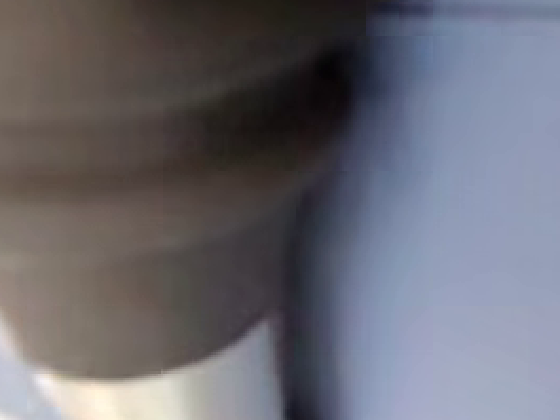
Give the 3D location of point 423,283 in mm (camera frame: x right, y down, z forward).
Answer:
(19, 10, 87)

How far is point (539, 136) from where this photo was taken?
0.070 meters

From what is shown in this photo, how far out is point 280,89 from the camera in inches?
3.20

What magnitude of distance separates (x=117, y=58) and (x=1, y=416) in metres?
0.140

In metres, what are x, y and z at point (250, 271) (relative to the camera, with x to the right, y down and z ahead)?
(-0.004, 0.008, 0.093)

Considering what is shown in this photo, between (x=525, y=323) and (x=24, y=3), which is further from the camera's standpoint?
(x=525, y=323)

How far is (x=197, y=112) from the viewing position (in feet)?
0.251

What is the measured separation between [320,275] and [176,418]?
3.0cm

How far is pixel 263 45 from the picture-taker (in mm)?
70

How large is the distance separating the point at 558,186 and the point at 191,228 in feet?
0.136

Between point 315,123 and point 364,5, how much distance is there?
0.015 meters

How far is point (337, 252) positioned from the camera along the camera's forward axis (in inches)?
3.76

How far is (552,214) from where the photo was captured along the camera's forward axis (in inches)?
2.82

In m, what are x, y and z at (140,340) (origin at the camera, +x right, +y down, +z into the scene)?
(-0.018, 0.018, 0.093)

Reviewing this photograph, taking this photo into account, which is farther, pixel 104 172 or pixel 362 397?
pixel 362 397

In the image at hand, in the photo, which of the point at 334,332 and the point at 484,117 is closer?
the point at 484,117

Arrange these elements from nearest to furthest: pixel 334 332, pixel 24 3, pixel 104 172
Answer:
pixel 24 3 < pixel 104 172 < pixel 334 332

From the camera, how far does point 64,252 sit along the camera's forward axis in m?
0.082

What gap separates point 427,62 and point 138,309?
4.7 centimetres

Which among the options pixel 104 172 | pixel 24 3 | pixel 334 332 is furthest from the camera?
pixel 334 332

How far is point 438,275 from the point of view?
0.277ft

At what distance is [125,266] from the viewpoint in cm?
8.6
